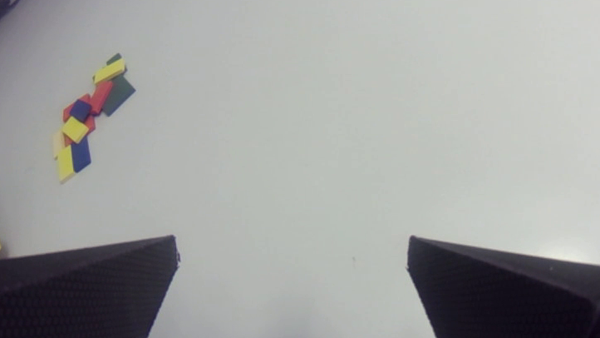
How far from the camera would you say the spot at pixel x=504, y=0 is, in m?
It's about 0.313 meters away.
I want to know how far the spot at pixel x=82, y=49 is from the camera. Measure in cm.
Roughly 47.0 centimeters.
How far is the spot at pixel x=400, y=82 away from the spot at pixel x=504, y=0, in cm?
Roughly 15.7 centimeters.
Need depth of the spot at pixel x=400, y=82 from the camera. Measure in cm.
About 29.6 centimeters from the camera.
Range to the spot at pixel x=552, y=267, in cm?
Its depth is about 6.3 centimeters.
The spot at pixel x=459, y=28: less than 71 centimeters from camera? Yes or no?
yes
